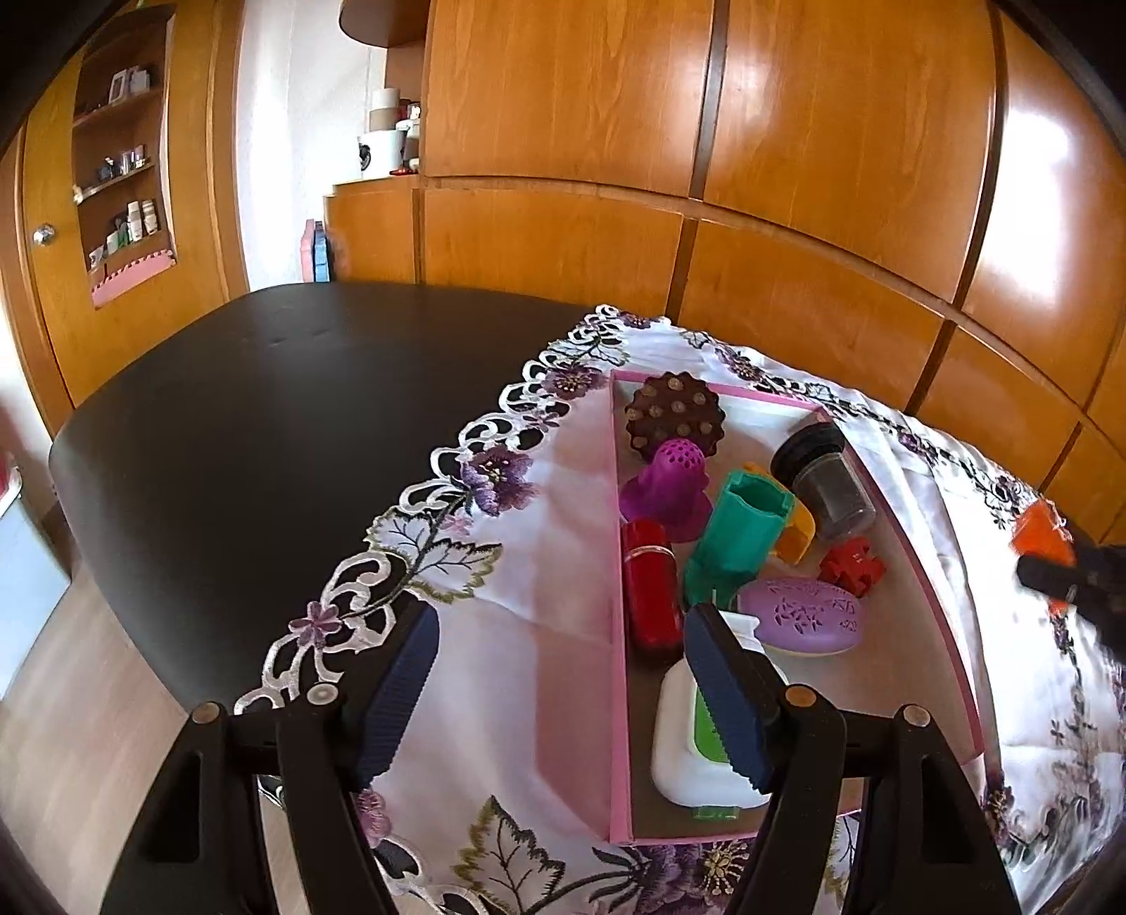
How far is the lilac oval box seen at (810, 613) from the white-green container seen at (694, 747), in cm? Round it.
About 9cm.
How far is the brown studded disc seen at (674, 416) from the pink-rimmed tray seen at (618, 564), in cm? Round it.
About 12cm.
How far is the red case seen at (652, 588) from the dark jar seen at (827, 478), in cm? Round it.
About 14cm.
How far is the dark table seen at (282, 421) from the purple cone seen at (666, 485), in cm? Round it.
About 30cm.
How far is the red block seen at (854, 564) from the white embroidered cloth seen at (564, 543), in cm? Round it.
About 17cm.
In terms of distance to the camera, which is greater: the white-green container or the red block?
Farther: the red block
Tell me if the red case would slide into a 1cm opening without touching the sides. (Y/N)
N
Looking at this photo, is the purple cone or the dark table farther from where the picture was taken?
The dark table is further.
